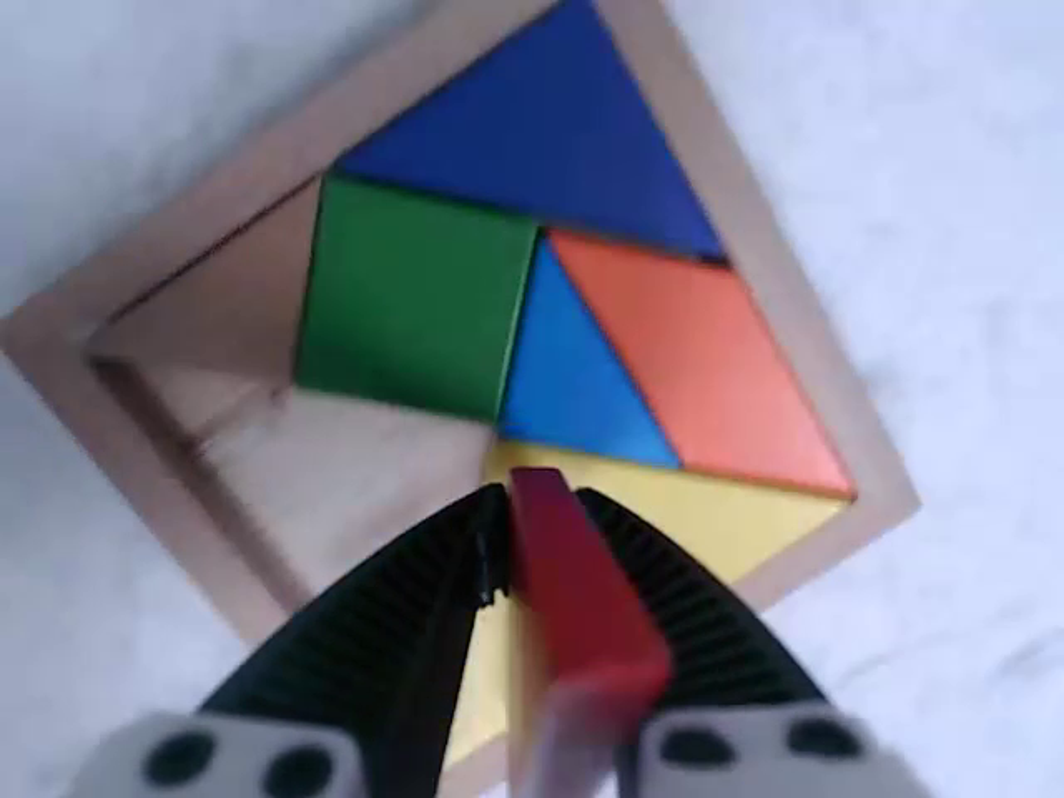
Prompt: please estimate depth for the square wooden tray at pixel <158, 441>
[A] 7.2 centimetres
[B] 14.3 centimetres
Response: [B] 14.3 centimetres

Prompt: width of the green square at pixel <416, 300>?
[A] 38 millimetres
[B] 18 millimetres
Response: [A] 38 millimetres

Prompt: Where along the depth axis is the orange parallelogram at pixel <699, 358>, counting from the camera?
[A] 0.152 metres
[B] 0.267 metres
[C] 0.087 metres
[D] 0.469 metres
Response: [A] 0.152 metres

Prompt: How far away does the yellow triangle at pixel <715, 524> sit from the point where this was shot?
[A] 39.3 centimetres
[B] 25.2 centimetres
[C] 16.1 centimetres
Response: [C] 16.1 centimetres

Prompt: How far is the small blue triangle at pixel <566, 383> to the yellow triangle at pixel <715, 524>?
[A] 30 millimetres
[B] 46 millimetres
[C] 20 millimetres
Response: [B] 46 millimetres

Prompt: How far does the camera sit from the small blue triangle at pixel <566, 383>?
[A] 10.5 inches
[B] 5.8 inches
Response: [B] 5.8 inches

